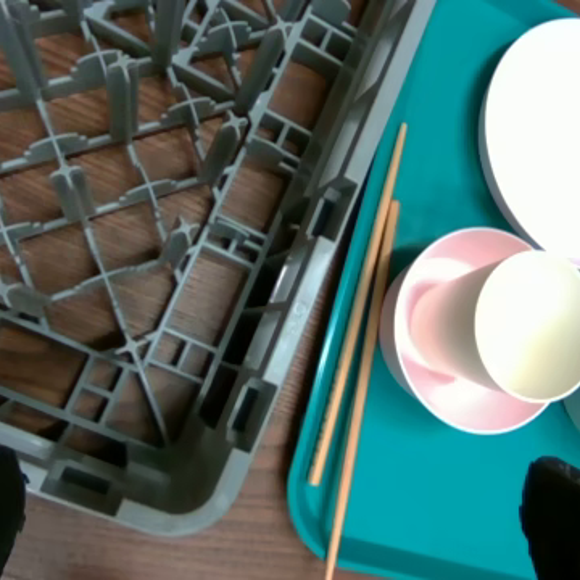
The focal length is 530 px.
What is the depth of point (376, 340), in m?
0.33
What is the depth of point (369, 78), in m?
0.26
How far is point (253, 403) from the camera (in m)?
0.23
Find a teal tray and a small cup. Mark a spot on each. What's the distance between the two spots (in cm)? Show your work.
Teal tray: at (432, 529), depth ≈ 33.4 cm
Small cup: at (505, 323), depth ≈ 26.3 cm
Offset across the image ≈ 13.8 cm
Depth offset = 33.4 − 26.3 = 7.1 cm
Total distance = √(offset across the image² + depth offset²) = √(13.8² + 7.1²) = 15.5 cm
